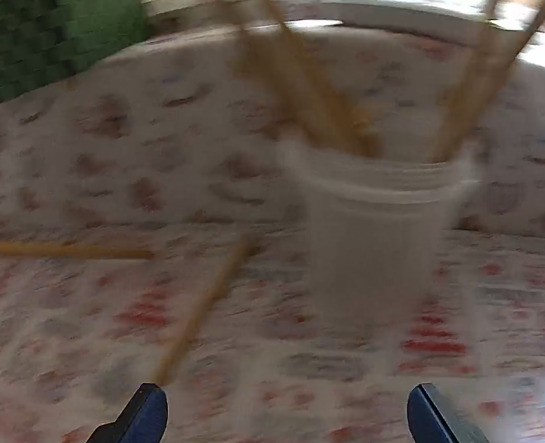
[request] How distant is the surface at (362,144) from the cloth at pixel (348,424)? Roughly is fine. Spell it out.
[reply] One hundred fifty millimetres.
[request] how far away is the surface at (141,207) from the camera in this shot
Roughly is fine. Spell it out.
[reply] Two hundred ninety-nine millimetres.
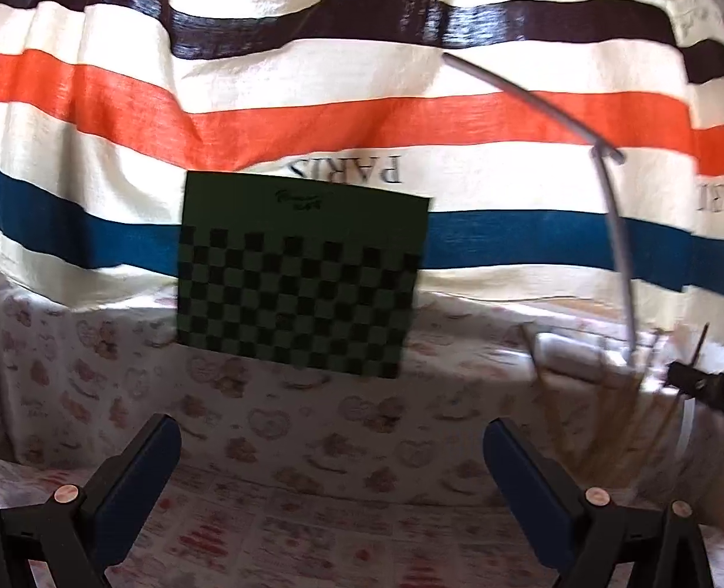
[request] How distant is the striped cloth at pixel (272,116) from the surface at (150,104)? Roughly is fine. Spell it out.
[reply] One hundred fourteen millimetres.
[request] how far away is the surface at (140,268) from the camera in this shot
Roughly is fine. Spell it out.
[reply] Three hundred twelve millimetres.
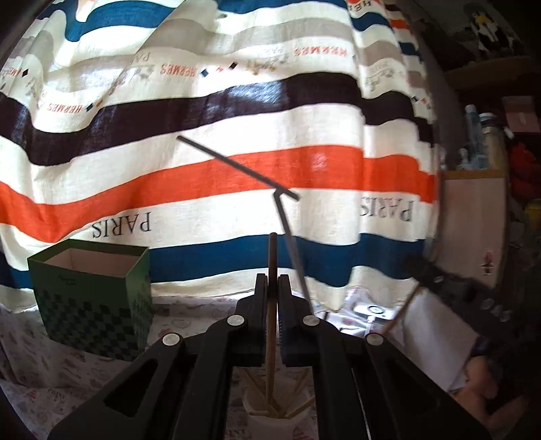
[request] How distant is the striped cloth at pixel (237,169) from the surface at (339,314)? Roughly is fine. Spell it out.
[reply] Three hundred fifty-seven millimetres.
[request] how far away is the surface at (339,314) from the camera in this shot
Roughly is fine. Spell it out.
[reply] Four hundred one millimetres.
